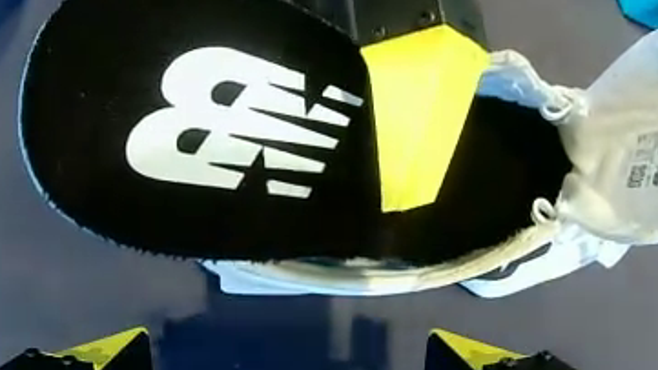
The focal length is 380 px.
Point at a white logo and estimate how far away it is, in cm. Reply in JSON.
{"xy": [230, 126], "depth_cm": 6.7}
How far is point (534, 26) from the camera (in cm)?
24.2
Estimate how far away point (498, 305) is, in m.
0.21
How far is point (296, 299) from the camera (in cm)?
20.9
